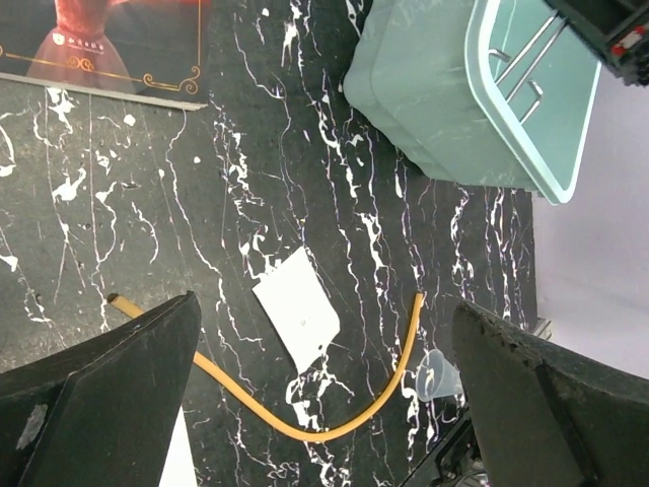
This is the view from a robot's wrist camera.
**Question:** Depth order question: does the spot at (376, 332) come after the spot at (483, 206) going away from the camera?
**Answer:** nope

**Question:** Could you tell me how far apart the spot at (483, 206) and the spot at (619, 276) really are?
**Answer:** approximately 29.5 cm

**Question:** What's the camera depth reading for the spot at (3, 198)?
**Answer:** approximately 22.5 cm

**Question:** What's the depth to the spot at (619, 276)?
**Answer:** approximately 69.0 cm

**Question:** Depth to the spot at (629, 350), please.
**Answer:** approximately 71.9 cm

